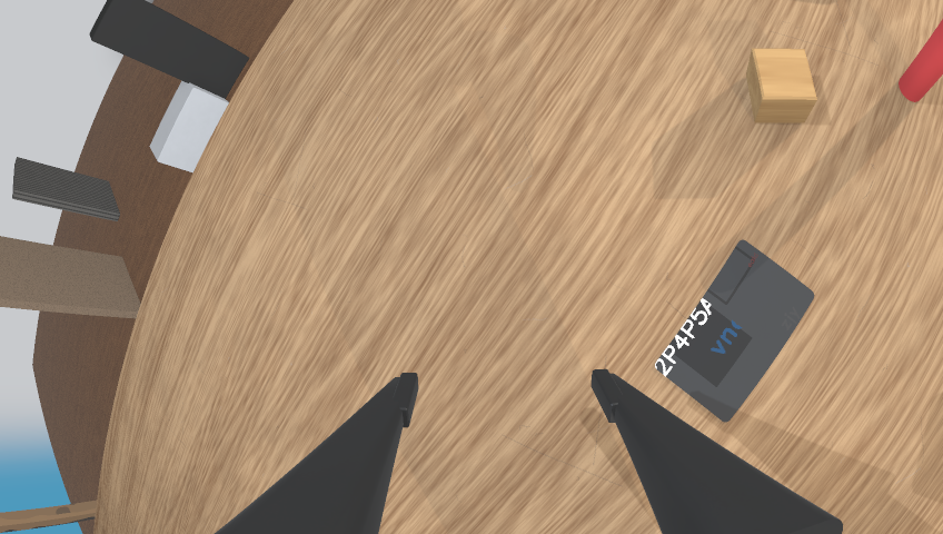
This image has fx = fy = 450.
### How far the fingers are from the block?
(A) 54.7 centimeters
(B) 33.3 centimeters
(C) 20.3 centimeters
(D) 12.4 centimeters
(C)

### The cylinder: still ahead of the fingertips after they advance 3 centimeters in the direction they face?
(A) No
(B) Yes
(A)

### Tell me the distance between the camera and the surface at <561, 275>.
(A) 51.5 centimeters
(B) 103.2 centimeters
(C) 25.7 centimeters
(C)

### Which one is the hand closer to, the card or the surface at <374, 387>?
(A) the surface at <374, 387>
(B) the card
(B)

